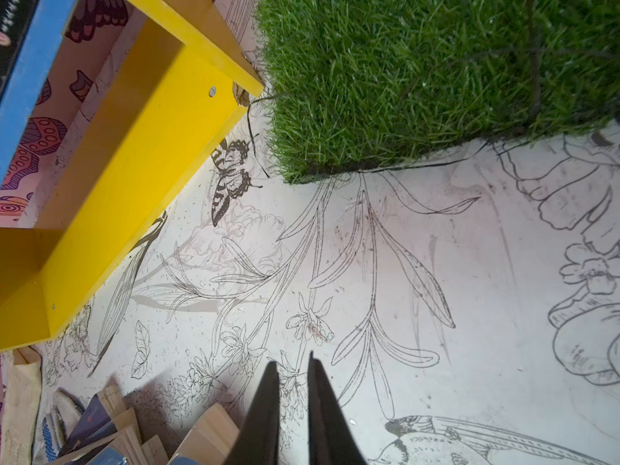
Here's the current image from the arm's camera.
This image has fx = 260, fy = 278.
How much distance lies between pixel (563, 243) and the flower-printed counter located at (449, 322), point to point?
=> I get 2.6 inches.
Estimate, in the real 3D scene, the distance from pixel (379, 410) to pixel (415, 238).
=> Estimated: 4.3 inches.
Depth to the flower-printed counter located at (449, 322), please.
=> 6.4 inches.
